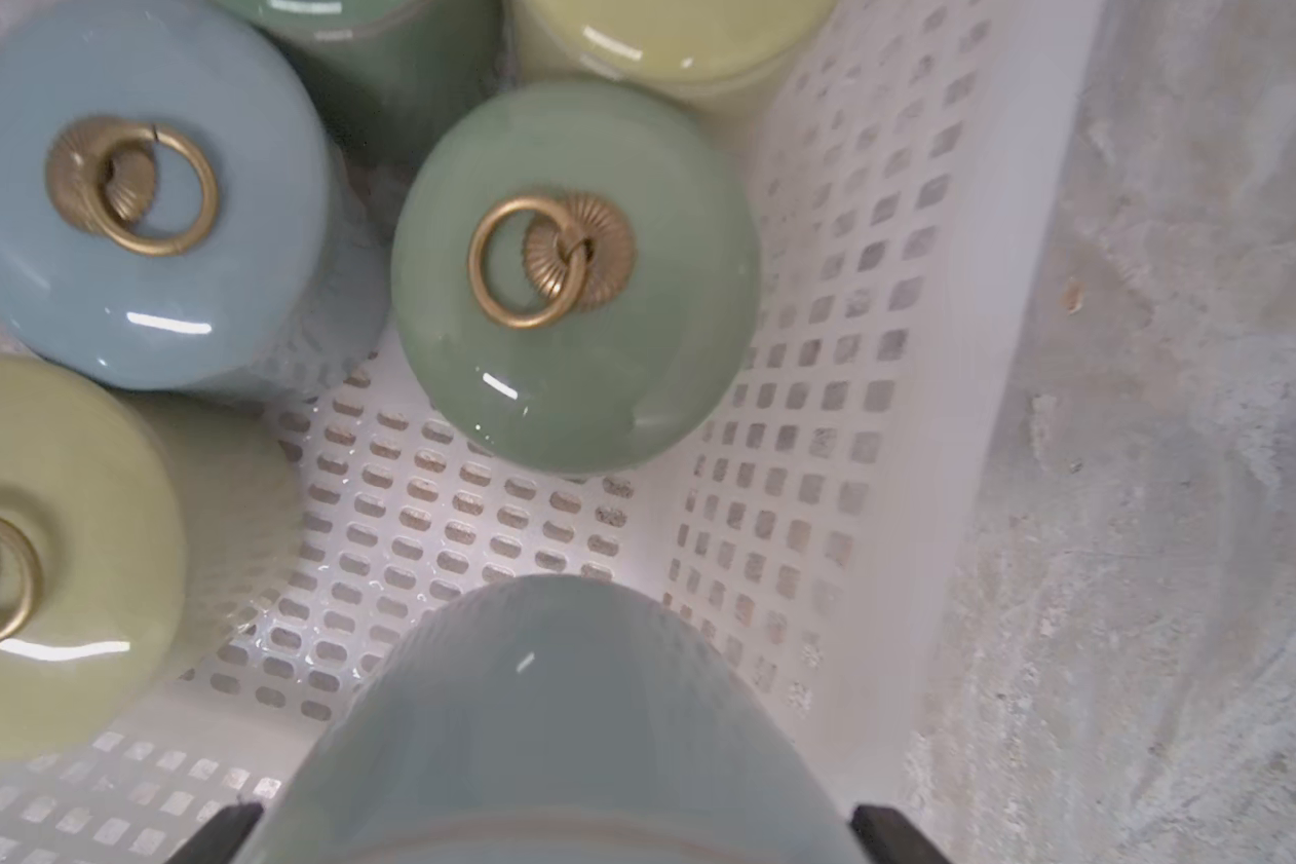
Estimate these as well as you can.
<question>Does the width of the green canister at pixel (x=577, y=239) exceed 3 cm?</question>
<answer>Yes</answer>
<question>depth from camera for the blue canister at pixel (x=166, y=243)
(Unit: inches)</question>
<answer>5.6 in</answer>
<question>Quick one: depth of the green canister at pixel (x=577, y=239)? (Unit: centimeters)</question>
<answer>13.7 cm</answer>
